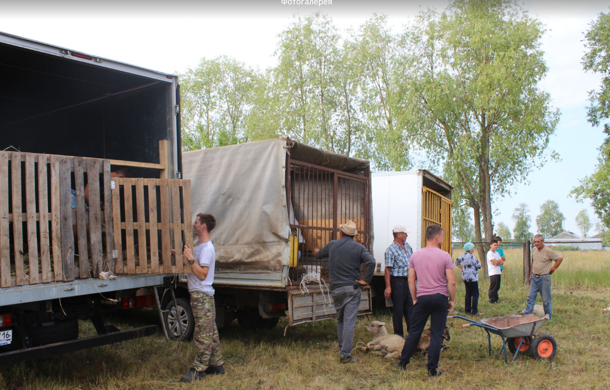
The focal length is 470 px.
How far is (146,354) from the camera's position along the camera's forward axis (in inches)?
224

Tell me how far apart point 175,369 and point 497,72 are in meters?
13.2

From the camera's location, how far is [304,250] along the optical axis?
7305 millimetres

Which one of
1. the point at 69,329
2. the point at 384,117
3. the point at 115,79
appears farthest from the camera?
the point at 384,117

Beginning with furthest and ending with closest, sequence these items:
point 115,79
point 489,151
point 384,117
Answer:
point 384,117
point 489,151
point 115,79

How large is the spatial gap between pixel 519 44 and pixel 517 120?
7.78 ft

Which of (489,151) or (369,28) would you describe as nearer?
(489,151)

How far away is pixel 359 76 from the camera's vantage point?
20.1m

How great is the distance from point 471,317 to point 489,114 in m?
8.61

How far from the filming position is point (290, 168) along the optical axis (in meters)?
6.32

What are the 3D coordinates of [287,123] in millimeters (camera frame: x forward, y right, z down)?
(20812, -780, -3180)

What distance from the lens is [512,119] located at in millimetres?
15094

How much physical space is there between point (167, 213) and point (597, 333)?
22.9 ft

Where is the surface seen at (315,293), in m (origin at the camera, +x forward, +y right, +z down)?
(6.07, 0.13, 1.29)

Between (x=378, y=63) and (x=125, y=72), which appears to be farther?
(x=378, y=63)

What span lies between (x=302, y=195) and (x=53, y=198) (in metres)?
4.25

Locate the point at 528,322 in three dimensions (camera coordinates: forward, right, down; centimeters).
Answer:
(530, 254, 145)

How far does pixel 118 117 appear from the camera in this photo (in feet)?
20.5

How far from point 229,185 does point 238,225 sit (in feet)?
1.94

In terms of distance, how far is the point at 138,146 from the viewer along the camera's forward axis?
5.95m

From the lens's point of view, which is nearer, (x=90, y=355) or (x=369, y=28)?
(x=90, y=355)

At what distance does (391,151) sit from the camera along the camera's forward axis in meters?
17.1

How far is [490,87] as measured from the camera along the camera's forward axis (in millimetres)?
14812
